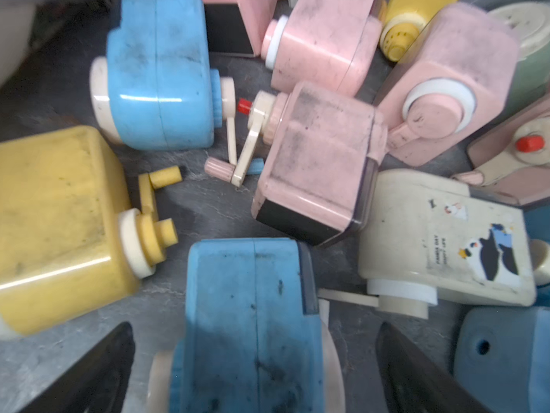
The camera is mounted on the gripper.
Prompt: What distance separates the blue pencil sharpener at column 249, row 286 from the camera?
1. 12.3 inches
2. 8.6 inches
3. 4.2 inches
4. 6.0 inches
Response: 3. 4.2 inches

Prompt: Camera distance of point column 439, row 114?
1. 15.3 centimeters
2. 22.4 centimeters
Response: 1. 15.3 centimeters

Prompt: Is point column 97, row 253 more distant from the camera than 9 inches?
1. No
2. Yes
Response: 1. No

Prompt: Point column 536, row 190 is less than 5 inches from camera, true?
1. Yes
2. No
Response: 2. No

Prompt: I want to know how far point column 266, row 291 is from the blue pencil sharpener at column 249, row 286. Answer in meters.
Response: 0.007 meters

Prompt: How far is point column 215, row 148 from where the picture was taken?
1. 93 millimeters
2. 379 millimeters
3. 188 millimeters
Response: 3. 188 millimeters

